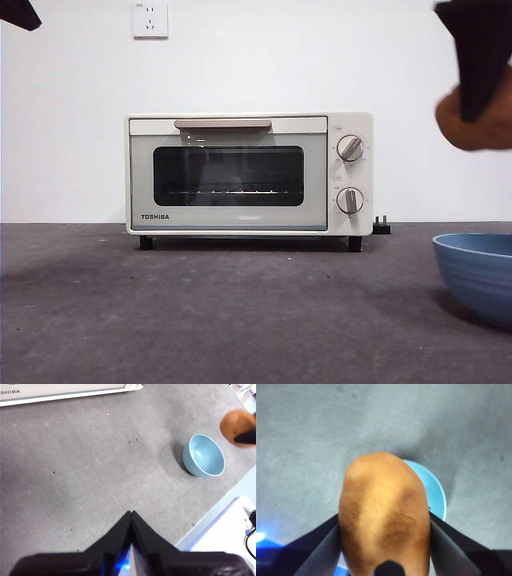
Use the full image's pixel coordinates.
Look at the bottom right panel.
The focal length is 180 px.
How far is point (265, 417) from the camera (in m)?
0.282
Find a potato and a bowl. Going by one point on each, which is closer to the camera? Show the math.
Potato: pixel (384, 515), depth ≈ 8.7 cm
Bowl: pixel (436, 492), depth ≈ 23.8 cm
Depths: 8.7 < 23.8
Closer: potato
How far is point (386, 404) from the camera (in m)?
0.280
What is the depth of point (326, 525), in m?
0.102
